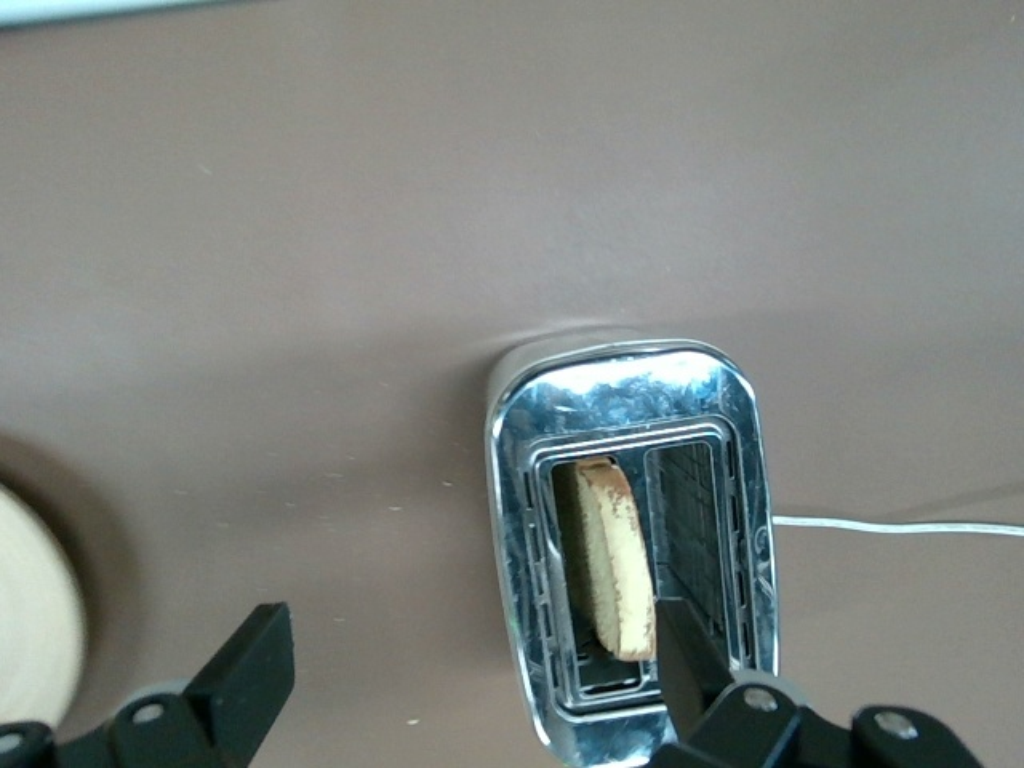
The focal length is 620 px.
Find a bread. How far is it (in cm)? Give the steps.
Pixel: (613, 552)
Edges: (588, 458), (622, 660)
Apparent size = √((622 − 588)² + (660 − 458)²) = 205 px
True size ≈ 11.1 cm
Distance from the camera = focal length × true size ÷ apparent size = 620 × 11.1 ÷ 205 = 33.6 cm
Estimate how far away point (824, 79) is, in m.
0.492
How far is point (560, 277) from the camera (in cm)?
50.3
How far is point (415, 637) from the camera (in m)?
0.536
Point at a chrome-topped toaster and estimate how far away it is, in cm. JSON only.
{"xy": [623, 394], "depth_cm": 33.2}
